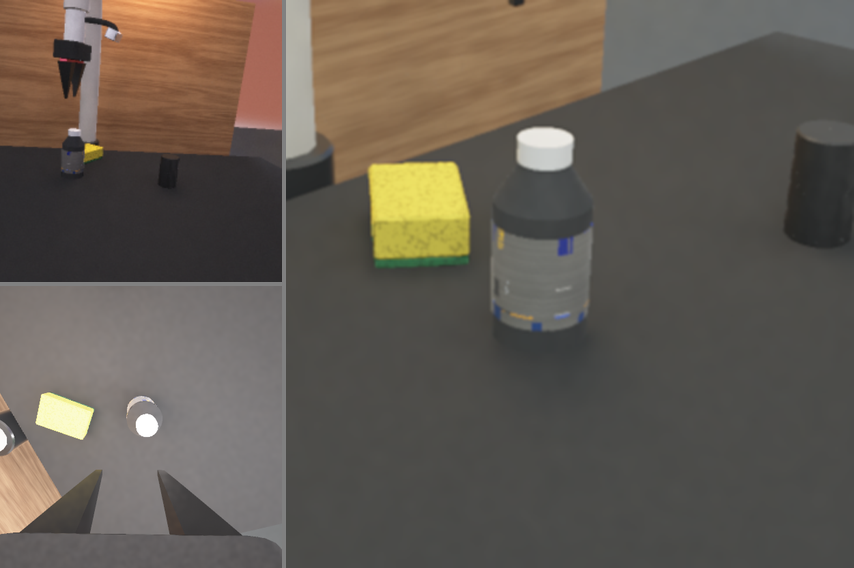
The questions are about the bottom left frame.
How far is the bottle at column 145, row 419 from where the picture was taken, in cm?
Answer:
Looks like 23.2 centimetres.
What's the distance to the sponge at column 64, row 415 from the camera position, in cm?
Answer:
I'd estimate 30.5 centimetres.
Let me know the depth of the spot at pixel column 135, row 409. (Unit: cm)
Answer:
Maybe 25.7 centimetres.
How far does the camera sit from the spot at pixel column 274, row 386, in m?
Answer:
It's about 0.359 metres away.
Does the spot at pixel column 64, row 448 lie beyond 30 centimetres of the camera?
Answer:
Yes
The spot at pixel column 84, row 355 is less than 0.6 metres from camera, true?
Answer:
Yes
